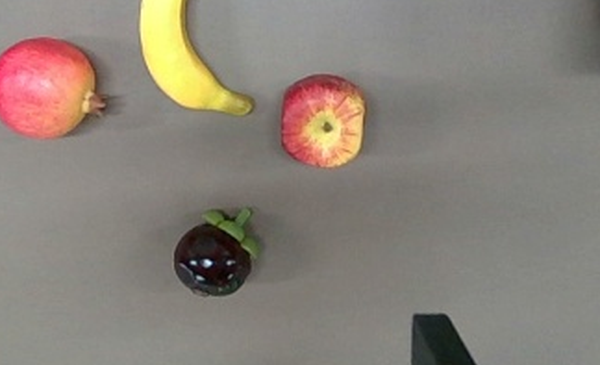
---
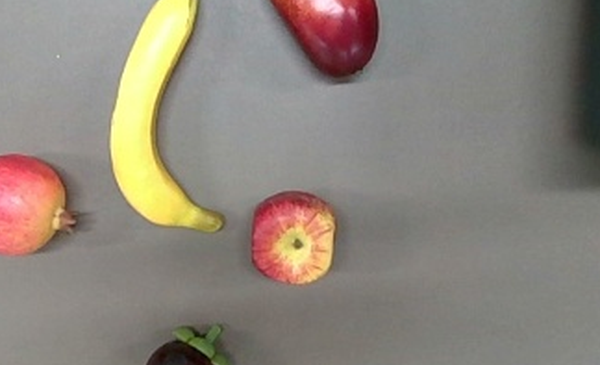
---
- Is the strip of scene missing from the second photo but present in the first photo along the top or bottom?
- Bottom.
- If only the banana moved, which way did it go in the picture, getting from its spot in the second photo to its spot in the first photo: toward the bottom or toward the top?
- Toward the top.
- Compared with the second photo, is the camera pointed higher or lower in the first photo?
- Lower.
